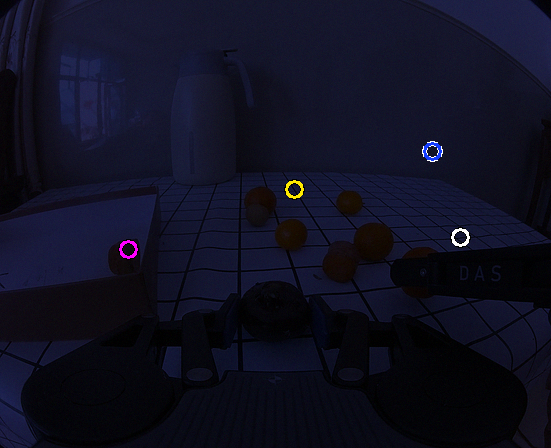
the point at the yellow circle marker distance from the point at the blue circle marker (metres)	0.480
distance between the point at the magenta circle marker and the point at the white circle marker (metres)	0.389
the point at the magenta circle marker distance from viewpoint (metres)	0.186
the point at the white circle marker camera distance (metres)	0.288
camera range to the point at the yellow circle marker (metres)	0.457
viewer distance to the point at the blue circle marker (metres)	0.618
